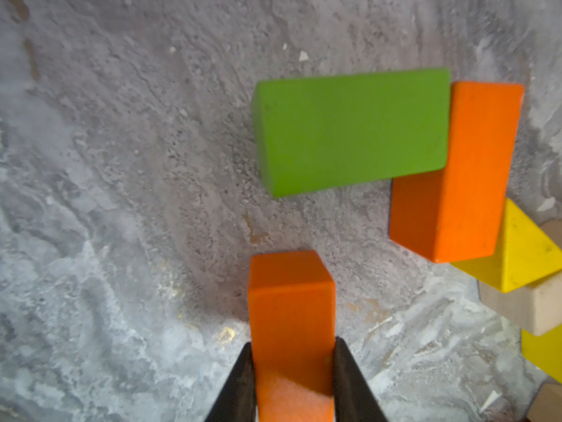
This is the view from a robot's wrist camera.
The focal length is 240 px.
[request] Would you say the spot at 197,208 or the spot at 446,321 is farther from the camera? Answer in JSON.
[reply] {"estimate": "spot at 446,321"}
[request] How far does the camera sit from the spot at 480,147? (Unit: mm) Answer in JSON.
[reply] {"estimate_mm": 77}
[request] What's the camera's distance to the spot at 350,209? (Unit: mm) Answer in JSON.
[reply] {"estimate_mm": 104}
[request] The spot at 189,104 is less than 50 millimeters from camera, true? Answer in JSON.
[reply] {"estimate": false}
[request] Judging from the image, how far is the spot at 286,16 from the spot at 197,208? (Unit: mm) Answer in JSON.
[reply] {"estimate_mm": 72}
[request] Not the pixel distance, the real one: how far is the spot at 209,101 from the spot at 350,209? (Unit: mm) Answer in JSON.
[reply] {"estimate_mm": 69}
